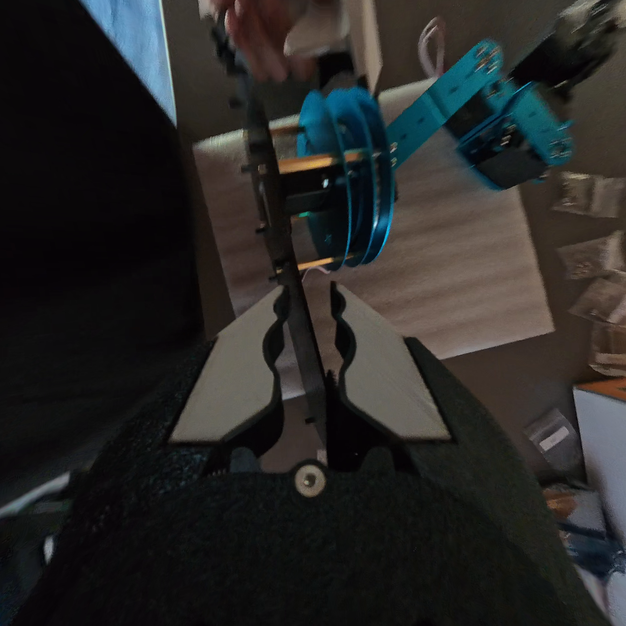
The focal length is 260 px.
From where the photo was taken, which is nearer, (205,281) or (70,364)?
(70,364)

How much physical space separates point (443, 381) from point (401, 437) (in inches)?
0.96

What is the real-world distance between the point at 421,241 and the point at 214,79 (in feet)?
0.910

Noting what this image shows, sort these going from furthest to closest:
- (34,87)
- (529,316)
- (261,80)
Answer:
(529,316), (261,80), (34,87)

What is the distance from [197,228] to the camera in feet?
0.907

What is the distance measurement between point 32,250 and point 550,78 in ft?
1.347

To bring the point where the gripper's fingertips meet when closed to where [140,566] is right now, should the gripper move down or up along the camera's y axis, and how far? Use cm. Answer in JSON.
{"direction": "down", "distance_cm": 5.5}

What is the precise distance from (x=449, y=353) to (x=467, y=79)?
227 mm

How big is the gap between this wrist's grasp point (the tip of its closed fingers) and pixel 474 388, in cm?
22.5

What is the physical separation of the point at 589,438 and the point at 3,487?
48.0 centimetres

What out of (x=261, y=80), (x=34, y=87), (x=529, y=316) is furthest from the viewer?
(x=529, y=316)

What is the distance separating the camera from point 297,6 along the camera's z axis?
0.201 m

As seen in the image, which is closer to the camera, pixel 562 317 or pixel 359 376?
pixel 359 376

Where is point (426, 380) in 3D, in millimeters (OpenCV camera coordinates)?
(34, 20, 78)

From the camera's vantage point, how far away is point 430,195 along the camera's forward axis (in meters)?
0.270

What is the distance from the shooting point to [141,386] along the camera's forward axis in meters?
0.231

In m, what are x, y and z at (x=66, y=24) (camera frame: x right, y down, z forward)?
(-0.155, -0.181, 0.165)

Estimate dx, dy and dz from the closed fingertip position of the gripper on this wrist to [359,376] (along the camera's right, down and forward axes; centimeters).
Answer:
(1.5, 3.4, -7.3)

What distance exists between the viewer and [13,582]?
31.47 inches

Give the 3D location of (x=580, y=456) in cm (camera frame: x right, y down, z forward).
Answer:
(27.1, 14.6, 26.6)

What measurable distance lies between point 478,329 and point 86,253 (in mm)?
340

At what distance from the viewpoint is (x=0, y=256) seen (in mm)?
134

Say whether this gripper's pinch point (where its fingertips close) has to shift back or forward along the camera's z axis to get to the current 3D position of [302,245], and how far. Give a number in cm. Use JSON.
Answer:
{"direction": "forward", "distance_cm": 11.9}

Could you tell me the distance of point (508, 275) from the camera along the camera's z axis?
0.269 meters

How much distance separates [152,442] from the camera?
2.45 inches

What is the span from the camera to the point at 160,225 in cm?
23.9

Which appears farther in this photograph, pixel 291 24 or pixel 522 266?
pixel 522 266
